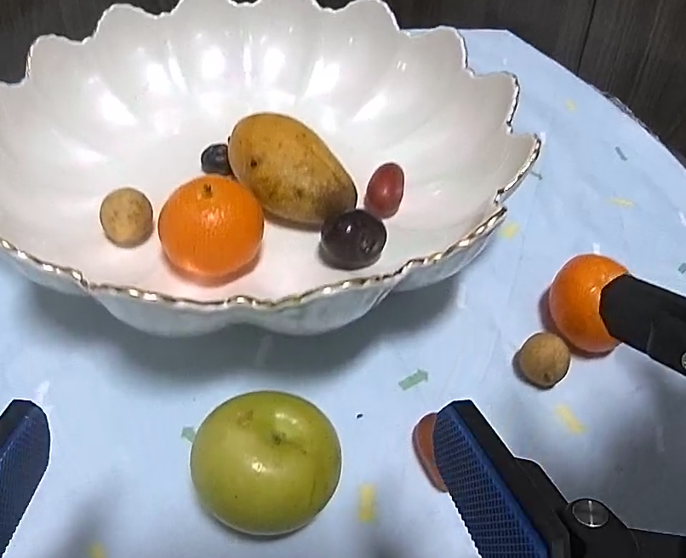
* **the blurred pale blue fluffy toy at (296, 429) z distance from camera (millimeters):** not found
* **measured depth of the small tan fruit at (126, 216) (millimeters):** 222
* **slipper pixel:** not in view
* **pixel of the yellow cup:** not visible
